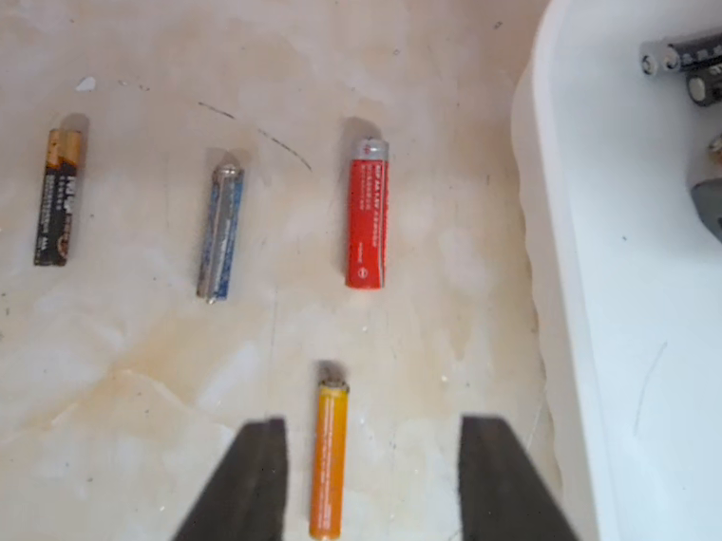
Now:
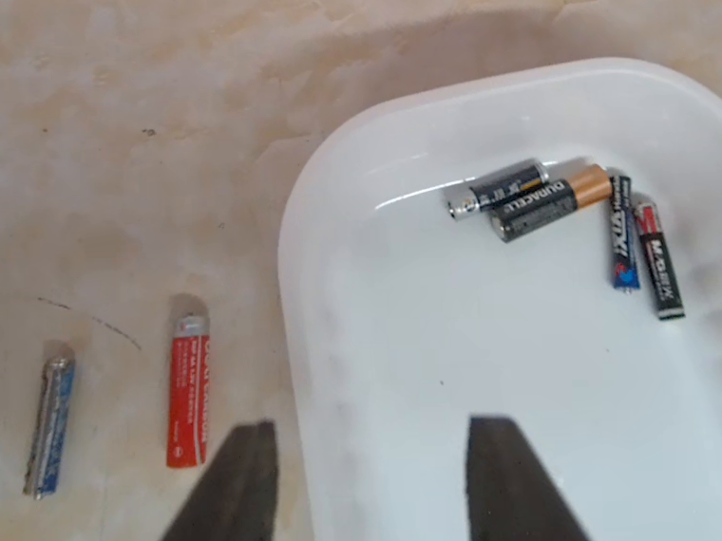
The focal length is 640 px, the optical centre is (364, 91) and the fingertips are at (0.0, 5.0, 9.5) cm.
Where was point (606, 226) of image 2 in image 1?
out of view
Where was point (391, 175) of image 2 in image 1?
[611, 19]
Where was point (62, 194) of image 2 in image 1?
out of view
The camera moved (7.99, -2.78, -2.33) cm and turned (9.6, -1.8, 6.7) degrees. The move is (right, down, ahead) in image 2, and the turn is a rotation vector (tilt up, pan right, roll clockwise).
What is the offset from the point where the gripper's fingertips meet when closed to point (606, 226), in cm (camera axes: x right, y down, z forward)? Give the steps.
Match in image 1: out of view, so can't triangulate
Estimated depth: about 26.4 cm
Right of the camera: about 10.0 cm
Down from the camera: about 5.2 cm
From the fingertips = (right, down, depth) - fingertips = (10.0, 5.2, 26.4) - (0.0, 5.0, 9.5) = (10.0, 0.2, 16.9) cm
Would the fingertips close on that exact spot? no
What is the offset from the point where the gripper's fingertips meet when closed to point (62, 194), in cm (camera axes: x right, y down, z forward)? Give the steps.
Match in image 1: out of view, so can't triangulate
Estimated depth: about 27.1 cm
Right of the camera: about -12.8 cm
Down from the camera: about 4.1 cm
From the fingertips = (right, down, depth) - fingertips = (-12.8, 4.1, 27.1) - (0.0, 5.0, 9.5) = (-12.8, -0.9, 17.6) cm
Would the fingertips close on that exact spot? no
